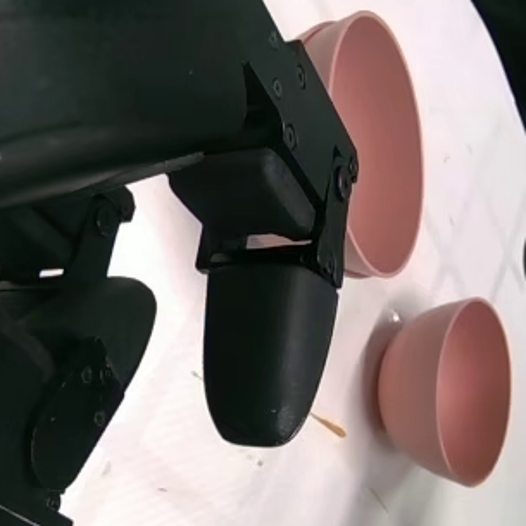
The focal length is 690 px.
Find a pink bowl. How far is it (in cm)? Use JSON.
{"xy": [454, 381], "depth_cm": 48.6}
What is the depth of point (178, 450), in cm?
31.4
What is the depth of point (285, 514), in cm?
37.3
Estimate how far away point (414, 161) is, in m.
0.37
